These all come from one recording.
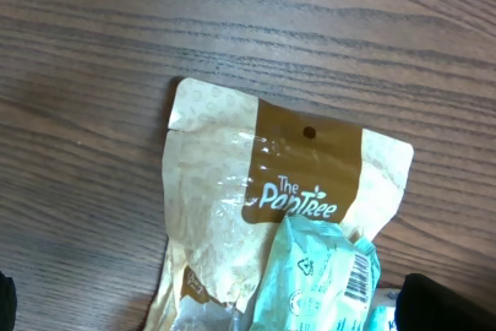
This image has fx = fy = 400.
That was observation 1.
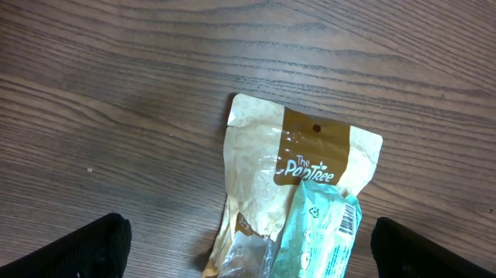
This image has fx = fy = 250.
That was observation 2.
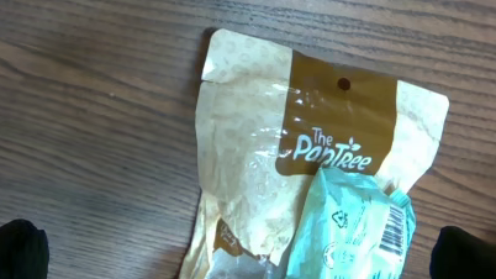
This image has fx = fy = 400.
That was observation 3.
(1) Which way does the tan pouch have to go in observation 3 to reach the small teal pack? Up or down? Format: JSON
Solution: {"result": "down"}
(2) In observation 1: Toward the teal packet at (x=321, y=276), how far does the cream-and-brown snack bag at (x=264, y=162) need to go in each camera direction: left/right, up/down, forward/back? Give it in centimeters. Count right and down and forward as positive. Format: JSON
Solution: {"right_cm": 2.9, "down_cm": 5.8, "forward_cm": 0.1}
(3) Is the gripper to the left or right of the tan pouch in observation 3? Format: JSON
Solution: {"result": "left"}
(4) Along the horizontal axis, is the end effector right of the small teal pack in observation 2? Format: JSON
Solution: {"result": false}
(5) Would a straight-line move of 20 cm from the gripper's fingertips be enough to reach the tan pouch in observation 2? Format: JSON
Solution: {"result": true}
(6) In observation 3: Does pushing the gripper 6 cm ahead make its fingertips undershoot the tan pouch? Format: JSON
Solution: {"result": true}
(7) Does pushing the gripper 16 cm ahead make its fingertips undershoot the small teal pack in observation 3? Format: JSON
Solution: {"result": false}
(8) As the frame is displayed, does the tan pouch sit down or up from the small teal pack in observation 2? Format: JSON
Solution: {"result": "up"}
